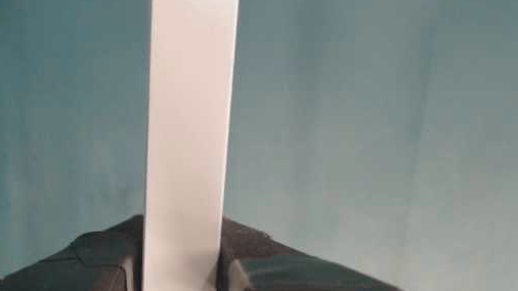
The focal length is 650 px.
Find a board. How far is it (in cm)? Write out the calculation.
Location: (189, 98)
Endpoints: (146, 175), (225, 178)
Span in pixels = √((225 - 146)² + (178 - 175)²) = 79 px
Real span ≈ 1.5 cm
Depth = focal length × real span / span in pixels = 650 × 1.5 / 79 = 12.3 cm
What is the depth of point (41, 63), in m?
0.45
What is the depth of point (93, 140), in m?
0.46
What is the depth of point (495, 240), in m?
0.48
